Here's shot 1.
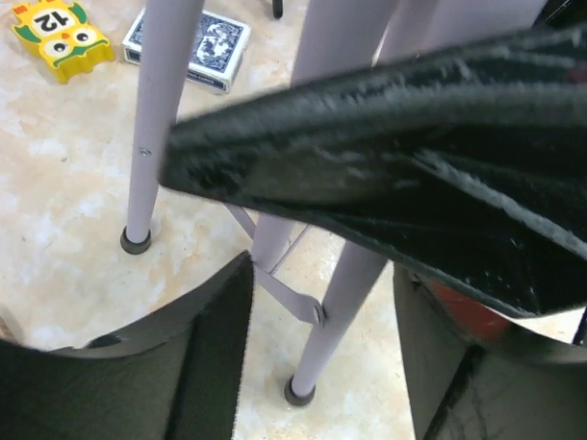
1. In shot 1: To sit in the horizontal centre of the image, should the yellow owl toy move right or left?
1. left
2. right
2
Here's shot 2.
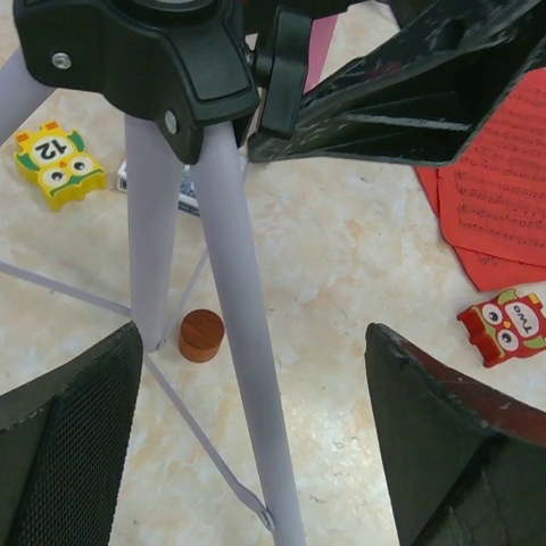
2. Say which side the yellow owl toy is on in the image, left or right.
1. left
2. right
1
